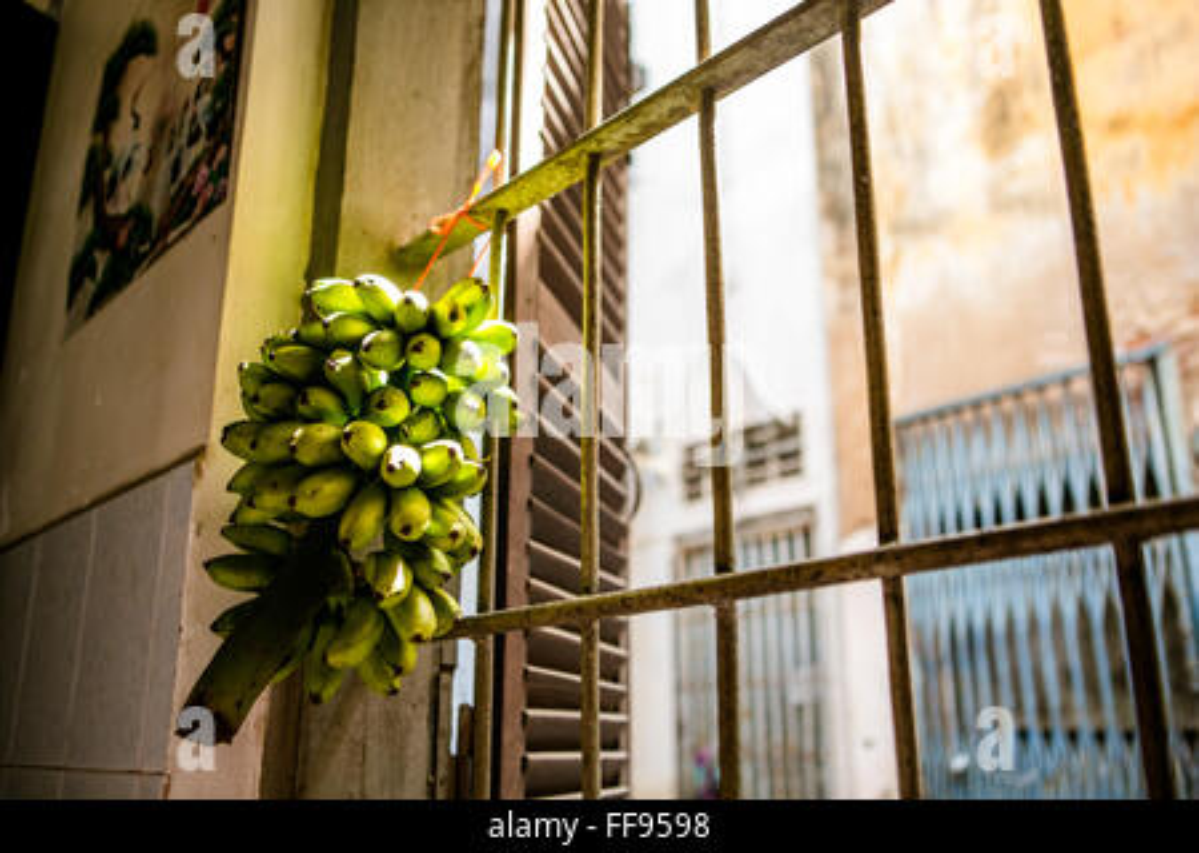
Looking at the picture, what's the actual width of the banana stem (m)? No need to be exact. Answer in JSON. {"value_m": 0.05}
Tell me the actual length of the bunch of green bananas. Answer in m. No need to be exact. Answer in JSON. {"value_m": 0.38}
Could you tell me the width of the green banana at [318, 667] (m)? No need to be exact. Answer in JSON. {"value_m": 0.04}
